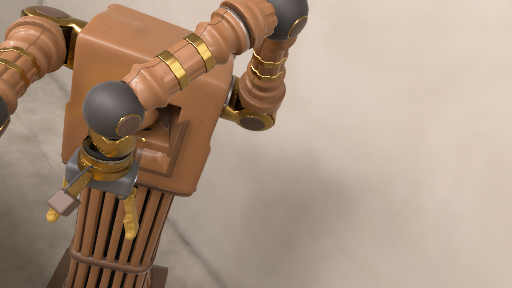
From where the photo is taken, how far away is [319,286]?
1.430 m

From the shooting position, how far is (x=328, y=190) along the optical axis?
4.299 feet

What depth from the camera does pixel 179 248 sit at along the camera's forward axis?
1937mm

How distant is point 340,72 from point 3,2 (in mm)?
2544

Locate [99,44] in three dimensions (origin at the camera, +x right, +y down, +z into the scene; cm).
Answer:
(-29.8, -19.0, 66.4)

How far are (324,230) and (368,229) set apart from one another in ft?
0.604

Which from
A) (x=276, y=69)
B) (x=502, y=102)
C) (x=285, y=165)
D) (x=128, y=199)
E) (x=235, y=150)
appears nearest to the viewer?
(x=128, y=199)

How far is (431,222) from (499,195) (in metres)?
0.207

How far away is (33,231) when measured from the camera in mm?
1702

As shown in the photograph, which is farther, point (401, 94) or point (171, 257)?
point (171, 257)

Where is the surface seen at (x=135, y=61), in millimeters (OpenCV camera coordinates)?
(-236, -162, 682)

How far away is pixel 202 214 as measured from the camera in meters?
1.851

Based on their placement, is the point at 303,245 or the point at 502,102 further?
the point at 303,245

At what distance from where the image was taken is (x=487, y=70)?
3.010 feet

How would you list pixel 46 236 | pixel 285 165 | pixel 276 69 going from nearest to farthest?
pixel 276 69
pixel 285 165
pixel 46 236

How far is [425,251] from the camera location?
1.118 meters

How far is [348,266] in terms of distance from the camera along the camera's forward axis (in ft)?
4.328

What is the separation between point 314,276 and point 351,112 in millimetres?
705

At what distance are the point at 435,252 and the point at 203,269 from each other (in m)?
1.210

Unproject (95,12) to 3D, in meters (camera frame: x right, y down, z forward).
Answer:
(-0.994, -0.815, 2.157)

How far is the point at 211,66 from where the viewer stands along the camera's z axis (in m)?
0.469

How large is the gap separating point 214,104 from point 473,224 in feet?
2.733

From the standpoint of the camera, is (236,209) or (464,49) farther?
(236,209)
